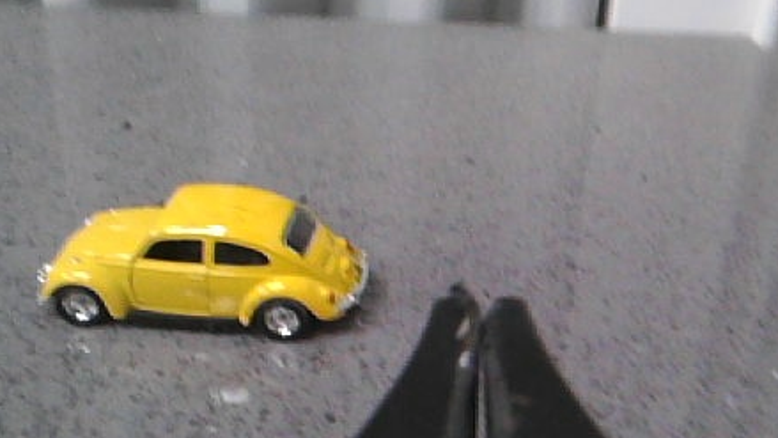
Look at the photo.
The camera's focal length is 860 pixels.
the yellow beetle end-to-end length: 10.6cm
viewer distance to the yellow beetle: 29.7cm
the yellow beetle aperture needed: 4.7cm
